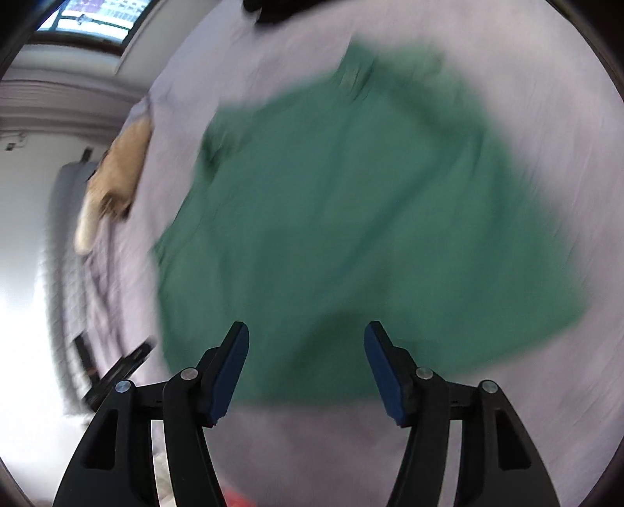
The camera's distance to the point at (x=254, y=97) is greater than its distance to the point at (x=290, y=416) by 0.041 metres.
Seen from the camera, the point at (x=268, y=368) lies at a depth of 0.214 metres.
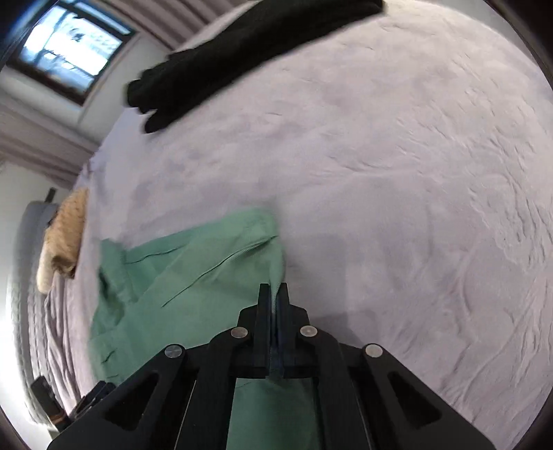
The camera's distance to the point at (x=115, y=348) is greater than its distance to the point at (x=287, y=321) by 0.130 metres.
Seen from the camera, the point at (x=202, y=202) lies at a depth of 0.179 metres.
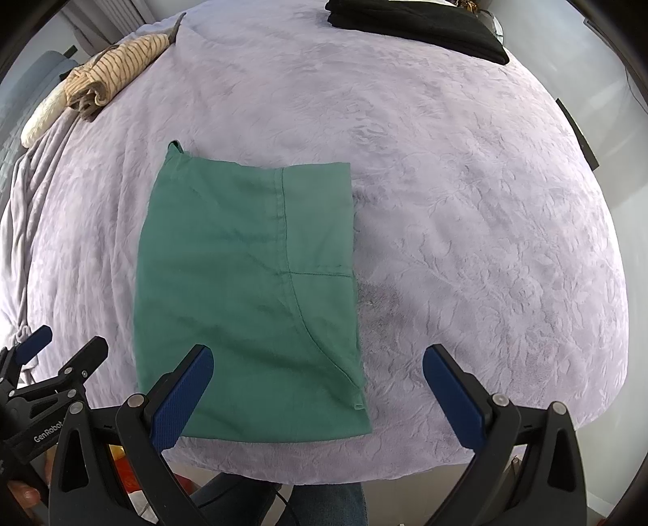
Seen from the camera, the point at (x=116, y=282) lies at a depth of 0.275 metres.
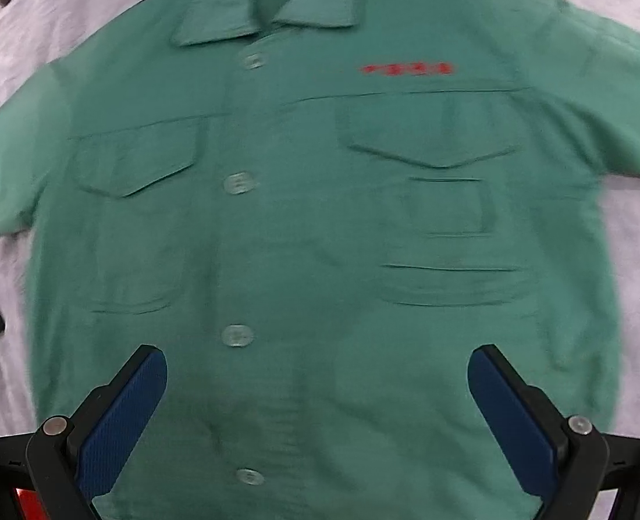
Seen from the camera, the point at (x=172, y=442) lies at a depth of 0.205 metres.
